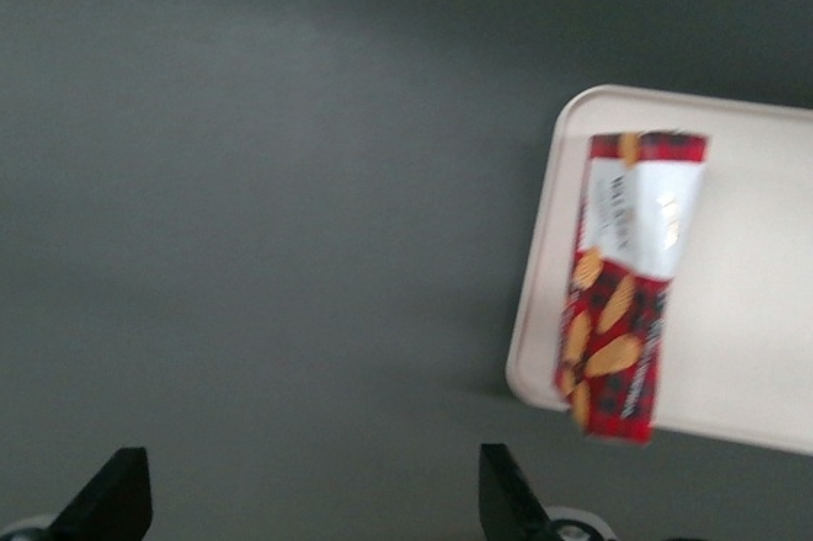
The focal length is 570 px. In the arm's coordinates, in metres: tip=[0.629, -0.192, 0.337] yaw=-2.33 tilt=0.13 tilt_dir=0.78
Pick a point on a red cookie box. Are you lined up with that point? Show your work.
Red cookie box: pixel (629, 282)
Where the gripper would land: (384, 269)
Gap right in the image ≈ 0.166 m
Gap up in the image ≈ 0.009 m (measured parallel to the ground, though from here the point appears below the landing spot)
Image right, in the arm's axes = (cos(yaw), sin(yaw)) = (cos(-2.33), sin(-2.33)) = (-0.688, -0.725)
Image up, in the arm's axes = (-sin(yaw), cos(yaw)) = (0.725, -0.688)
Move = gap right × image right + gap up × image up = 0.166 × (-0.688, -0.725) + 0.009 × (0.725, -0.688) = (-0.108, -0.127) m
Goal = tip + move = (0.629, -0.192) + (-0.108, -0.127) = (0.521, -0.319) m
Distance to move = √((-0.108)² + (-0.127)²) = 0.167 m
Lined up (within 0.02 m)? 0.167 ≥ 0.02, so no
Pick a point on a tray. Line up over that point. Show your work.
Tray: pixel (757, 336)
Where the gripper would land: (384, 269)
Gap right in the image ≈ 0.304 m
Gap up in the image ≈ -0.052 m
Image right, in the arm's axes = (cos(yaw), sin(yaw)) = (cos(-2.33), sin(-2.33)) = (-0.688, -0.725)
Image up, in the arm's axes = (-sin(yaw), cos(yaw)) = (0.725, -0.688)
Move = gap right × image right + gap up × image up = 0.304 × (-0.688, -0.725) + (-0.052) × (0.725, -0.688) = (-0.247, -0.185) m
Goal = tip + move = (0.629, -0.192) + (-0.247, -0.185) = (0.382, -0.377) m
Distance to move = √((-0.247)² + (-0.185)²) = 0.309 m
Lined up before the move (within 0.02 m)? 0.309 ≥ 0.02, so no
